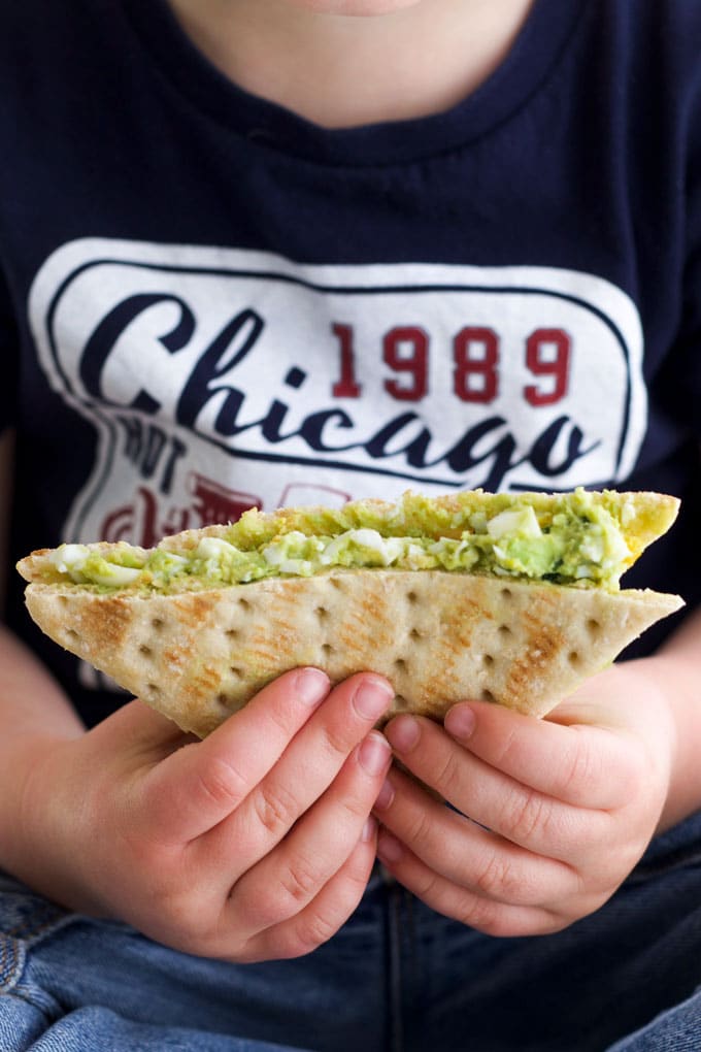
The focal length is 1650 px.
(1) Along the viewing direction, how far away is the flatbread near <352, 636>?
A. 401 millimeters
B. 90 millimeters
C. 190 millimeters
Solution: A
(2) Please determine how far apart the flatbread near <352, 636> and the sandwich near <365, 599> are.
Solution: 11 millimeters
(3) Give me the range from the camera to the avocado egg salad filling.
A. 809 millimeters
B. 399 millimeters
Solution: B
